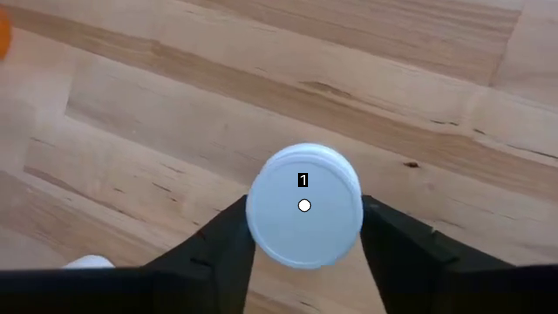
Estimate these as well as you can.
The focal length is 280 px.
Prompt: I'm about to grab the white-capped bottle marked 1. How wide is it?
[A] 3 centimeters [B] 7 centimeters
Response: A

